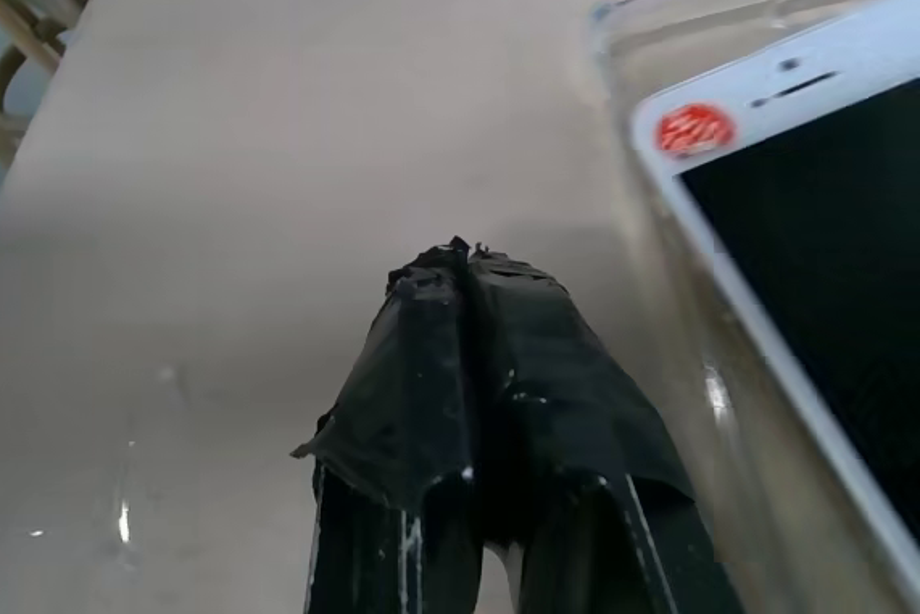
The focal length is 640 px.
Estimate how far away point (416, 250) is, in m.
0.117
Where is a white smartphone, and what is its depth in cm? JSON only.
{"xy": [782, 155], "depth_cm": 10.4}
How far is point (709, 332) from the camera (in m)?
0.098
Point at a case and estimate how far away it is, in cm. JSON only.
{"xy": [799, 550], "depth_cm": 8.0}
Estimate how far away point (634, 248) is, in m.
0.107
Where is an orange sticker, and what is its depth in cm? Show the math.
Position in the image: (696, 129)
Opposite edges: (654, 138), (732, 119)
Size in the image = √((732 - 654)² + (138 - 119)²) = 80 px
Real size ≈ 1.4 cm
Depth = focal length · real size / size in the image = 640 · 1.4 / 80 = 11.2 cm
